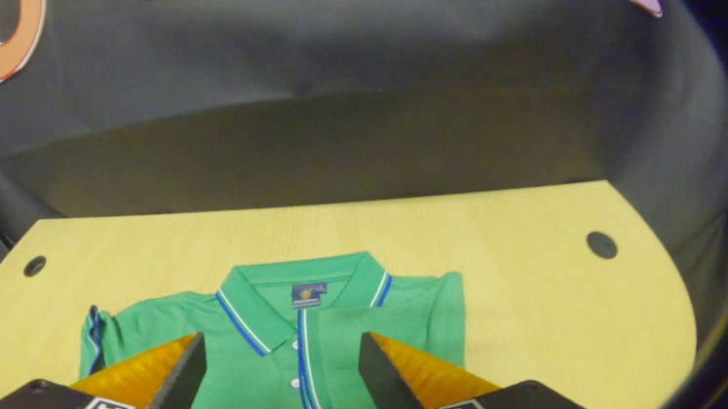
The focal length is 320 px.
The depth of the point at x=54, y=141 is 28.0 centimetres.
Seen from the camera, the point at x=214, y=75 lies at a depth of 27.0 centimetres.
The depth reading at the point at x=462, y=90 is 30.4 centimetres.
